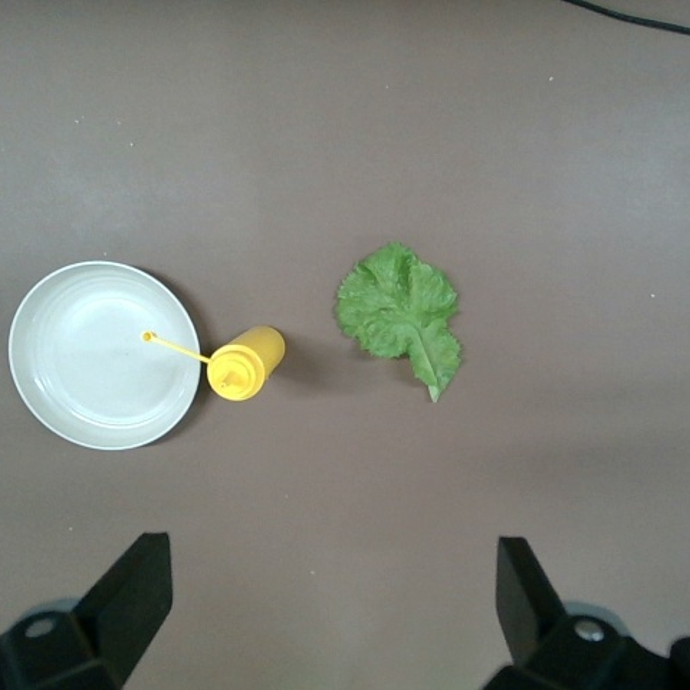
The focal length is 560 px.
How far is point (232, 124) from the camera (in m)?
0.560
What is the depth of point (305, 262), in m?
0.583
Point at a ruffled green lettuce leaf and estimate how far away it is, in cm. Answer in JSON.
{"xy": [403, 309], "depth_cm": 57.4}
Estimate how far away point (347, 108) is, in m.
0.559
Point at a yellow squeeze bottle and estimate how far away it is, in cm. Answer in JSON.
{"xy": [246, 361], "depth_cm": 44.6}
